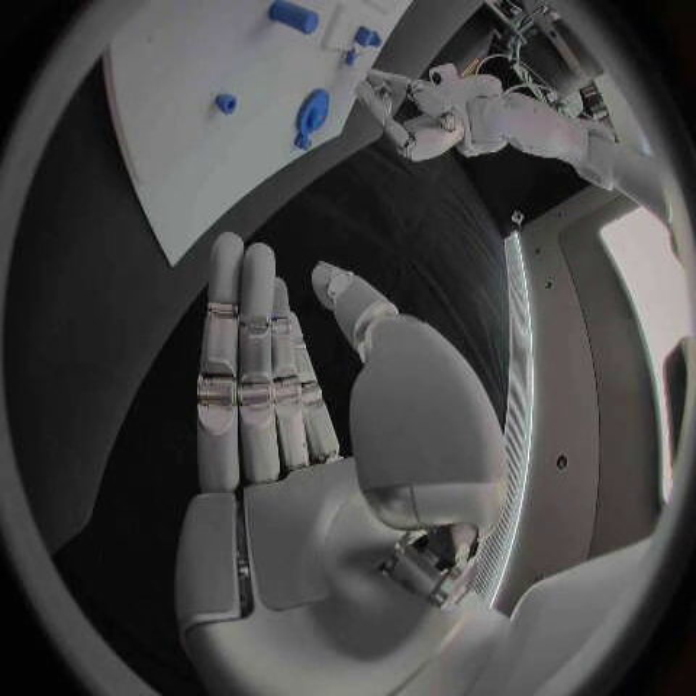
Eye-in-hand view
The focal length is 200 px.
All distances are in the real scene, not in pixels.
From the spot at [186, 473] to the spot at [403, 221] it is 110.8cm.
The range from the camera to the spot at [186, 473] is 29.3cm.
The camera sees the spot at [456, 219] at a depth of 111.4cm.
Measured from the camera, the spot at [483, 181] is 139.5cm away.
The direct distance between the spot at [485, 164] and the spot at [170, 421] works out to 250.2cm.
As the crow flies, the spot at [456, 219] to the spot at [483, 181] is 92.9cm.
